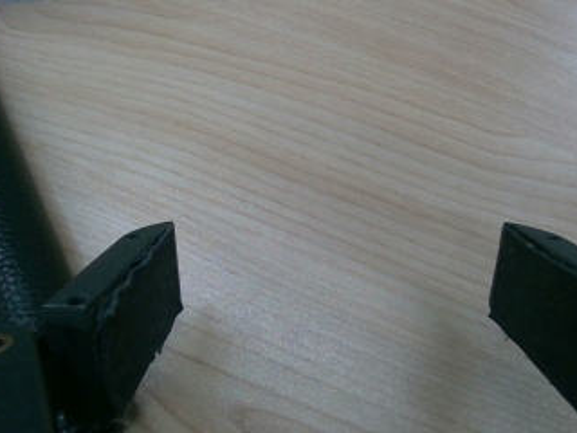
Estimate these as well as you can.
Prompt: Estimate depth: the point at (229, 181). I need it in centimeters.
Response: Depth: 13.9 cm.

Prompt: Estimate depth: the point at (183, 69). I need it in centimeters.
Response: Depth: 16.8 cm.

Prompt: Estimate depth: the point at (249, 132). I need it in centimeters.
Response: Depth: 15.0 cm.

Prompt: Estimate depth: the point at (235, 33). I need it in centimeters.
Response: Depth: 17.9 cm.

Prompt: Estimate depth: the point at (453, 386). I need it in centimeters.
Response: Depth: 10.6 cm.

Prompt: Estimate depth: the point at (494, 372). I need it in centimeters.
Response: Depth: 10.8 cm.

